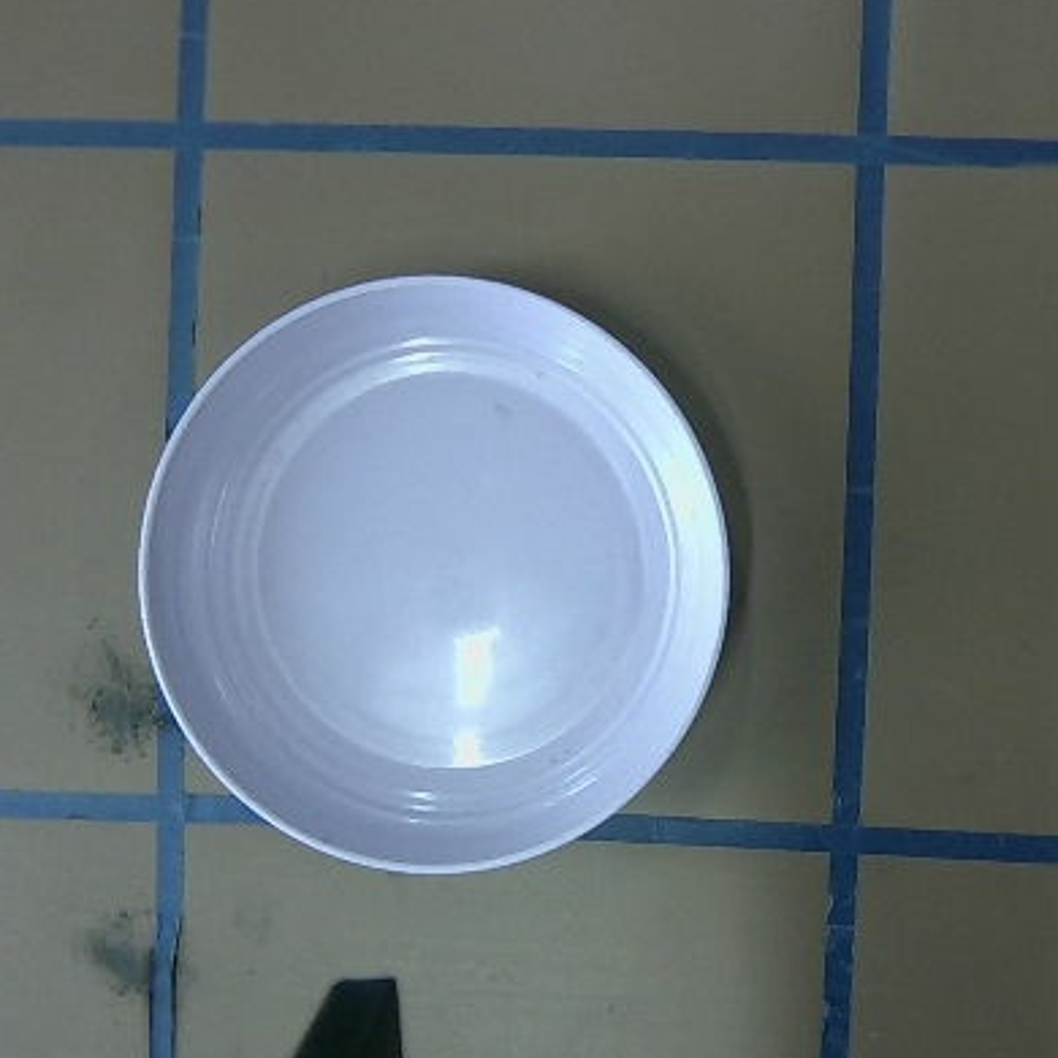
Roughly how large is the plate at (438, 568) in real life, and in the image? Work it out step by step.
Actual size ≈ 20.0 cm
Opposite edges: (432, 278), (432, 872)
Apparent size = 872 − 278 = 594 px
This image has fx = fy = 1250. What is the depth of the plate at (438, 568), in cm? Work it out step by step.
Distance = focal length × actual size / apparent size = 1250 × 20.0 / 594 = 42.1 cm
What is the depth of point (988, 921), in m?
0.436
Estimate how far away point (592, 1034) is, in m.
0.444
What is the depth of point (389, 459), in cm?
44.1
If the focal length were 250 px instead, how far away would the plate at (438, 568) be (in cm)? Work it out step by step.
Distance = focal length × actual size / apparent size = 250 × 20.0 / 594 = 8.4 cm
